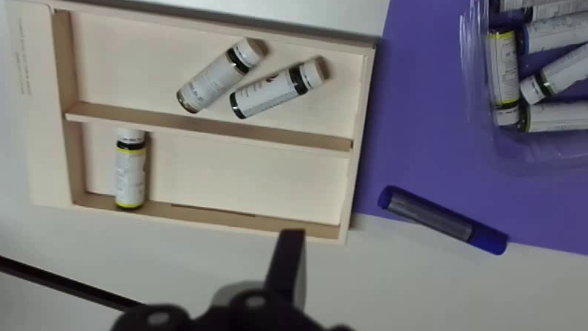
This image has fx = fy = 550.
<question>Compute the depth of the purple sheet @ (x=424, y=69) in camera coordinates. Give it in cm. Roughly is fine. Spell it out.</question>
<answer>forty-five centimetres</answer>
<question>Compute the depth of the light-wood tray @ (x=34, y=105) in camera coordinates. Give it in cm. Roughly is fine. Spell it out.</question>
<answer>forty-eight centimetres</answer>
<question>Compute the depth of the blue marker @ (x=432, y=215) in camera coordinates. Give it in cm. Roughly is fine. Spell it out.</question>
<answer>forty-eight centimetres</answer>
